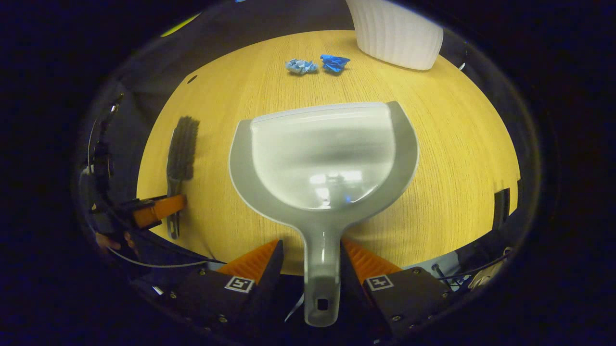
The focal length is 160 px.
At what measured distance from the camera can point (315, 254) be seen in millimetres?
110

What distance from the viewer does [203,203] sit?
19.9 cm

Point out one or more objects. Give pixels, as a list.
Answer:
- ribbed white garbage bin (397, 33)

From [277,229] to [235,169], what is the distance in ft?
0.302

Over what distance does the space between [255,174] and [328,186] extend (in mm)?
90

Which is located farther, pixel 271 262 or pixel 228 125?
pixel 228 125

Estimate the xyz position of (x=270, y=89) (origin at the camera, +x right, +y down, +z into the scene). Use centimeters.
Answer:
(-6.8, -17.4, 22.2)

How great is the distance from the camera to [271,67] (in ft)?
0.798

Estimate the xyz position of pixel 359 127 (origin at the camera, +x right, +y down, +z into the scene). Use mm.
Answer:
(59, -67, 167)

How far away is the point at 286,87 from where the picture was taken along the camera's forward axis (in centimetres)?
21.5

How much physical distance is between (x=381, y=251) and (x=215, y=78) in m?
0.564

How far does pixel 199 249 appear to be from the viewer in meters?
0.186

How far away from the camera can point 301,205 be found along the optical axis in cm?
16.6

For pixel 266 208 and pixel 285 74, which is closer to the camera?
pixel 266 208

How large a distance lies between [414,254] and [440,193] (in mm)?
88

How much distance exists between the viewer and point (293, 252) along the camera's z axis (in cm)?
15.7

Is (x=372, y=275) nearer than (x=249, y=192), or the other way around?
(x=372, y=275)

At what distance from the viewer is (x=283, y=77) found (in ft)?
0.736
